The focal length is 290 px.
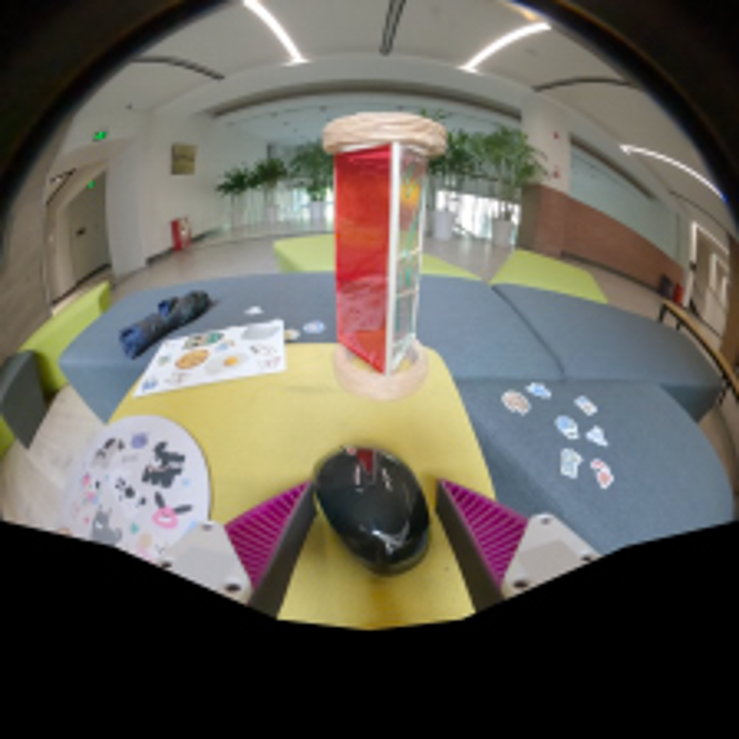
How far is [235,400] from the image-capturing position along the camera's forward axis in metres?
0.274

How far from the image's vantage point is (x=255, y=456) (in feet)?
0.721

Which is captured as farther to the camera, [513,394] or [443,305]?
[443,305]

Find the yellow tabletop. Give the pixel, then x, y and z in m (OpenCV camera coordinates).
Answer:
(282, 423), at (-0.081, 0.050, 0.253)

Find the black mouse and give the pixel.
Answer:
(374,503)

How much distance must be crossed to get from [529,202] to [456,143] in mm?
1755

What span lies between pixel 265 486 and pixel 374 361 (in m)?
0.152

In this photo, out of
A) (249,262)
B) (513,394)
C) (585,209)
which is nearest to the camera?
(513,394)

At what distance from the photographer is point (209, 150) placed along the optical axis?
12.767 feet

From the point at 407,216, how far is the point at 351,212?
0.051 m

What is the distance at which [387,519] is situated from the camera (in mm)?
133

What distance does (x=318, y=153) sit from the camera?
4616mm

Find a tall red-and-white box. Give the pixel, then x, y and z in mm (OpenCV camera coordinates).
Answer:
(377, 249), at (6, -94, 214)

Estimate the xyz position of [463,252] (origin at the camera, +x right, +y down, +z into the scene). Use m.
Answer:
(1.094, -1.364, 3.067)

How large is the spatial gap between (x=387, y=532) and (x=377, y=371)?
0.170 m

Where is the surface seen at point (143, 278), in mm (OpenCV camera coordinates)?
(-2924, -1162, 2698)

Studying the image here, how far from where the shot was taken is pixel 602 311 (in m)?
0.703

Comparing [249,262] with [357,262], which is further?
[249,262]

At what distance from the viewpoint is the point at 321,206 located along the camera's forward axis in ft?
16.990

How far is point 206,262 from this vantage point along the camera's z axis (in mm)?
2902
